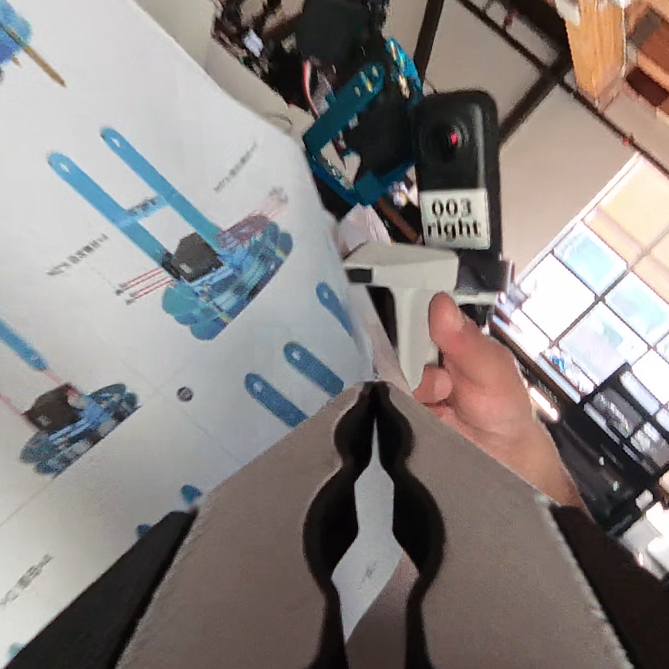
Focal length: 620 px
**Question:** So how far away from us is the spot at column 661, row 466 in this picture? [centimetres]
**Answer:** approximately 232.5 cm

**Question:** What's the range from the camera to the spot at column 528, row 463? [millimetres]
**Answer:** approximately 349 mm

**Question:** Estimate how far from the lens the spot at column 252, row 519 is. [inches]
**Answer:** approximately 3.5 in

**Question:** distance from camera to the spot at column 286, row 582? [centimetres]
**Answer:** approximately 7.8 cm

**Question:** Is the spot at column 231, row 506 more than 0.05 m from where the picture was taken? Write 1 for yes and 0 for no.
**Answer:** 1

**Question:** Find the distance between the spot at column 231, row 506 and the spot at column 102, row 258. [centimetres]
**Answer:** approximately 13.6 cm

